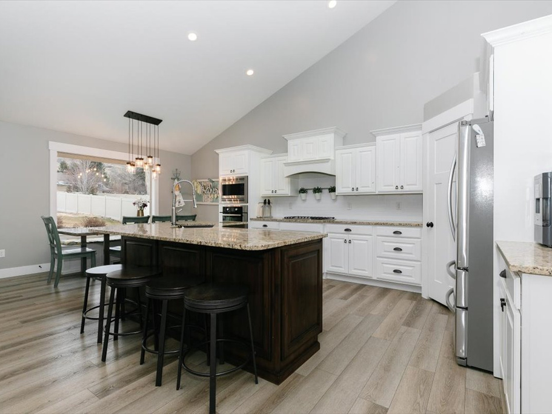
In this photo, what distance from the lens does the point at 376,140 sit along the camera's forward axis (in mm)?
4266

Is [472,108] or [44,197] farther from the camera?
[44,197]

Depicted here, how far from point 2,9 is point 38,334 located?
3381mm

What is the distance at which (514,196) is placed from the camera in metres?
1.84

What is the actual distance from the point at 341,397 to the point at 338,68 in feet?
16.8

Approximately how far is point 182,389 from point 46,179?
16.6 ft

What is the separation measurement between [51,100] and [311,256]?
16.1 ft

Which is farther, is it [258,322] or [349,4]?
[349,4]

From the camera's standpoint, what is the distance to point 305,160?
488 cm

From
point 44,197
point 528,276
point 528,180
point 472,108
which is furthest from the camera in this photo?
point 44,197

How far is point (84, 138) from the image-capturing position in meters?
5.69

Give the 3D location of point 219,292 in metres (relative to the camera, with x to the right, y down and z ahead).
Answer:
(-0.35, 0.53, 1.78)

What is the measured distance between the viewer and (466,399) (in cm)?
167

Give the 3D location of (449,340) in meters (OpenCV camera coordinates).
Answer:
(1.52, 1.17, 2.40)

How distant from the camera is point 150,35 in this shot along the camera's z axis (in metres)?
3.94

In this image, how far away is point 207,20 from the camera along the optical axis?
156 inches

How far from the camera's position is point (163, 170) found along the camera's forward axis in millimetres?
6970

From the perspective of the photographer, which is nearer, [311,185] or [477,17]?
[477,17]

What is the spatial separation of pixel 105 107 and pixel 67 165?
152 centimetres

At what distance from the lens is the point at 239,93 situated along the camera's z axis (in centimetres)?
577

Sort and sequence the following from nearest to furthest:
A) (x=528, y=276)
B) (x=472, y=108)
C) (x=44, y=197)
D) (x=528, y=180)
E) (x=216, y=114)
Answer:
(x=528, y=276) < (x=528, y=180) < (x=472, y=108) < (x=44, y=197) < (x=216, y=114)

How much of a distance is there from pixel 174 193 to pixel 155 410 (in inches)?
79.1

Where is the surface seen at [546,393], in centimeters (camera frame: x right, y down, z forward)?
(104, 72, 104)
